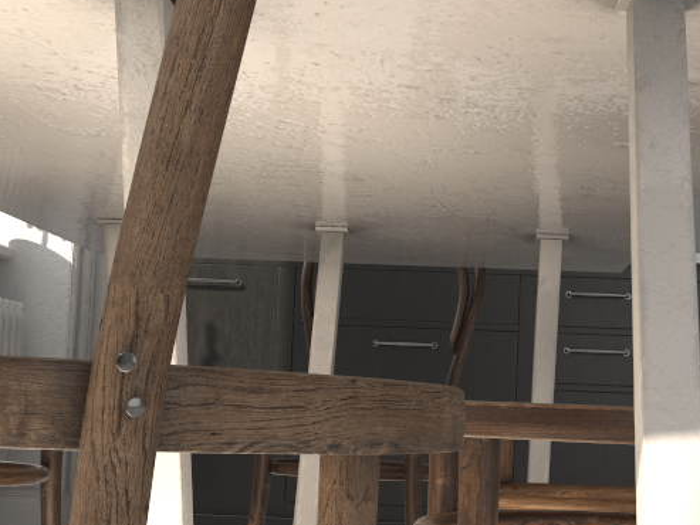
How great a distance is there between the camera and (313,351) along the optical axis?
205 centimetres

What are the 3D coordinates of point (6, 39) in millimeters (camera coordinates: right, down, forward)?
(-298, -194, 1130)

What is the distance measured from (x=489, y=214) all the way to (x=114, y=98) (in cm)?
77

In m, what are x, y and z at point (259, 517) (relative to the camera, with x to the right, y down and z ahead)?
(-0.17, 0.47, 2.30)

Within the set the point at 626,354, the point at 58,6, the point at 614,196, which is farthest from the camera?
the point at 626,354

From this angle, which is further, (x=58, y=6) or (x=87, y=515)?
(x=58, y=6)

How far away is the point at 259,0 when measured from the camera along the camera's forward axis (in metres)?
0.99

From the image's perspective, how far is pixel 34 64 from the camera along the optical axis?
1209mm

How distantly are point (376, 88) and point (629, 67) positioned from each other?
1.21 ft

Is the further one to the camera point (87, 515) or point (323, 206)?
point (323, 206)

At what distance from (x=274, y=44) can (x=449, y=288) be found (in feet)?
8.83

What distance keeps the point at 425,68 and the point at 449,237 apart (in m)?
1.07

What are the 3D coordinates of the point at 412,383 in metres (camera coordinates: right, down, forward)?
(0.03, 0.05, 0.50)

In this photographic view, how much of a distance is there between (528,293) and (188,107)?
11.1ft

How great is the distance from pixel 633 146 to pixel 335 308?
126 cm

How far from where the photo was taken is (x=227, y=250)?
2.53 m

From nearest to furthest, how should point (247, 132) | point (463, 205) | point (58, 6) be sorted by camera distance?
point (58, 6)
point (247, 132)
point (463, 205)

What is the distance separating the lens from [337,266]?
2.12 metres

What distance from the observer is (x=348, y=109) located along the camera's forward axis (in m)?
1.32

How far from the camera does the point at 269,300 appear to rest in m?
3.80

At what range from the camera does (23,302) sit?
14.3 ft

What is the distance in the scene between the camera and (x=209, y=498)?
3.75 meters

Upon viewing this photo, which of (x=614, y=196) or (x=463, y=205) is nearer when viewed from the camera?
(x=614, y=196)
